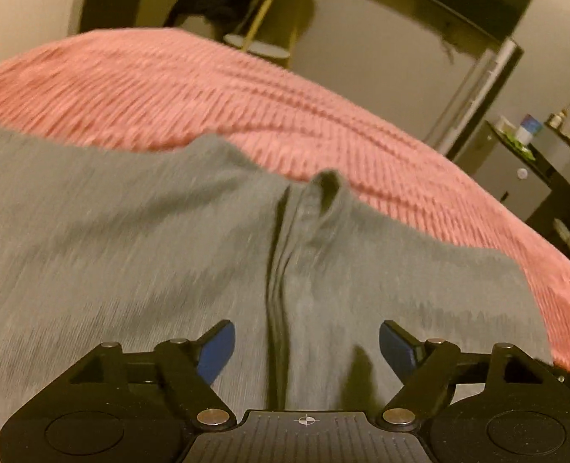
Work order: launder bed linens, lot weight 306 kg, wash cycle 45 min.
which one closer to camera, the spot at column 205, row 318 or the spot at column 379, row 18? Format: JSON
=> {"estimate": "spot at column 205, row 318"}
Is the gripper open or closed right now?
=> It's open, with a gap between the two blue-padded fingers.
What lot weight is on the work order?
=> The lot weight is 306 kg.
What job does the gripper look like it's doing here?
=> It looks like it's handling cloth, probably about to grab or fold it.
Report the point-to-point distance between the spot at column 500, row 133 and the spot at column 379, row 18. [mm] Format: JSON
=> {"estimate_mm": 906}
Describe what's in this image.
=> A black two-fingered gripper with blue pads is held over grey fabric lying on a pink ribbed cover, with some furniture and small items in the background.
Give the depth of the spot at column 500, row 133 relative to the camera. [mm] Format: JSON
=> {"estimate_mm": 1268}
depth of the pink ribbed bedspread located at column 262, row 97
[mm] Format: JSON
=> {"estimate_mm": 412}
